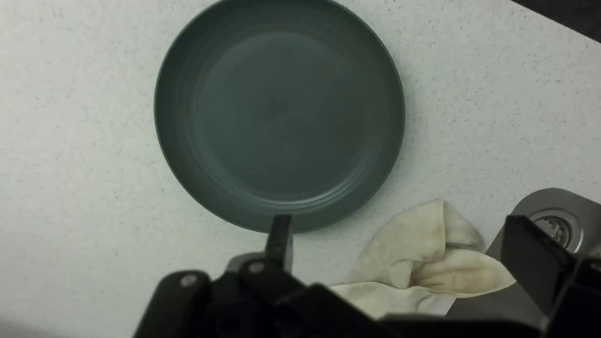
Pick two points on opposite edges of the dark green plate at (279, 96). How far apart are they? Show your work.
True span ~ 24.9 cm
Opposite edges: (155, 106), (404, 113)
Span in the image = sqrt((404 - 155)**2 + (113 - 106)**2) = 249 px
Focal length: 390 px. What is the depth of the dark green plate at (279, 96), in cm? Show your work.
Distance from the camera = focal length * true span / span in the image = 390 * 24.9 / 249 = 39.0 cm
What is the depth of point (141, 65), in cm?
40.7
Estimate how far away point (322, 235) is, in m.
0.474
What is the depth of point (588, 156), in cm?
44.0
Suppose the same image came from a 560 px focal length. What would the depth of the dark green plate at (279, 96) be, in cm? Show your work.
Distance from the camera = focal length * true span / span in the image = 560 * 24.9 / 249 = 56.0 cm
